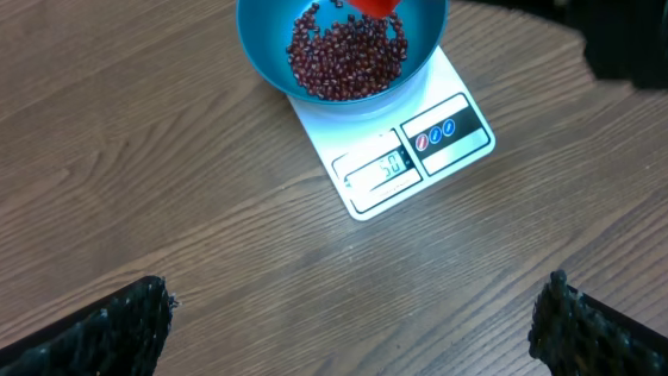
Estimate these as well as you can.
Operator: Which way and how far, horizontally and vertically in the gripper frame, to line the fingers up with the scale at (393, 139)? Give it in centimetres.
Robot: Right 3.2 cm, then down 6.7 cm.
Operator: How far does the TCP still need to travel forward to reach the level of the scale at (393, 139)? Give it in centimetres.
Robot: 26.3 cm.
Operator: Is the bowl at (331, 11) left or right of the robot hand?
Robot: Left.
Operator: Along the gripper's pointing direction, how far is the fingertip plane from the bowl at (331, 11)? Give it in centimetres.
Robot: 32.6 cm.
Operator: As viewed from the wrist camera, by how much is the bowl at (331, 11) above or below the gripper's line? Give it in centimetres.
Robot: Up 4.0 cm.
